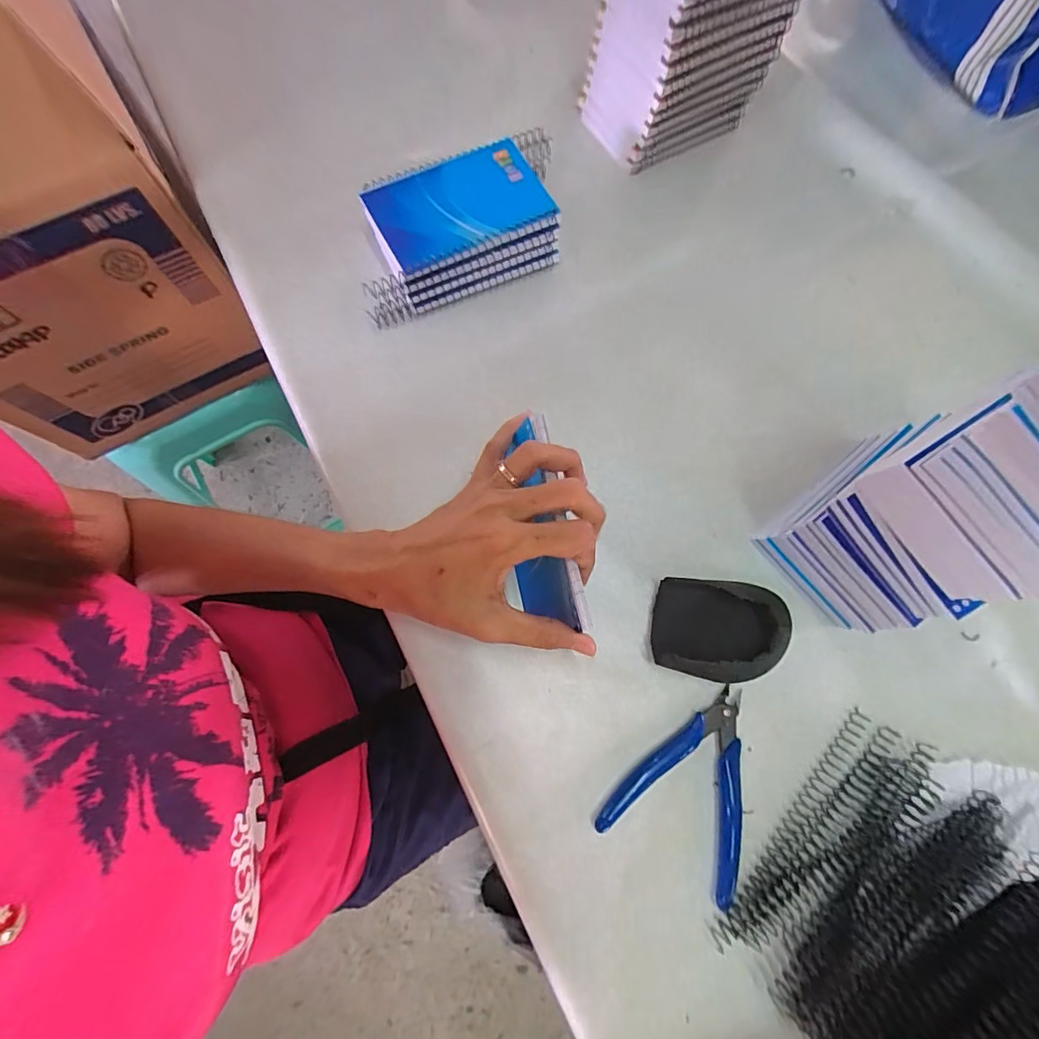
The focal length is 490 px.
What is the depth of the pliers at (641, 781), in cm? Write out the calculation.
Edge pixels: (725, 685), (725, 911)
True span parallel to the image plane: about 14.3 cm
Span in pixels = 911 - 685 = 226 px
Distance = focal length * true span / span in pixels = 490 * 14.3 / 226 = 31.0 cm
